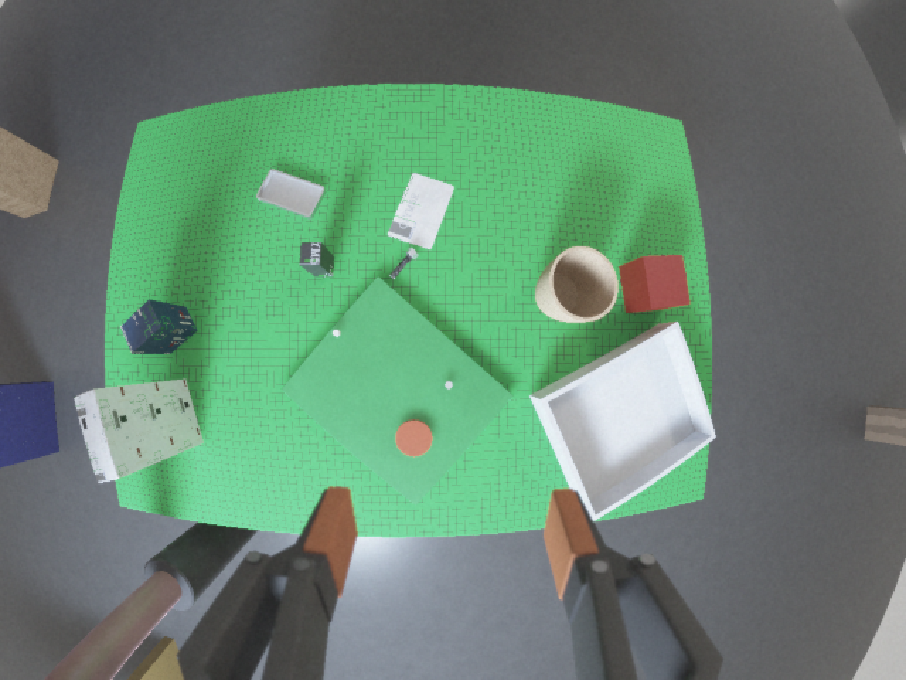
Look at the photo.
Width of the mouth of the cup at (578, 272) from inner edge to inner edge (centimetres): 7 cm
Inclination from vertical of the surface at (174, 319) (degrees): 0 degrees
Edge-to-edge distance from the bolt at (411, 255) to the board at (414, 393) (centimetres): 1 cm
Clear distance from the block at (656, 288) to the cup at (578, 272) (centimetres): 5 cm
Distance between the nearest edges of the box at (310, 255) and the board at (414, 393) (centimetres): 4 cm
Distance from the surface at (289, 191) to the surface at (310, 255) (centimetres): 13 cm
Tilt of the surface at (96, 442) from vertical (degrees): 90 degrees
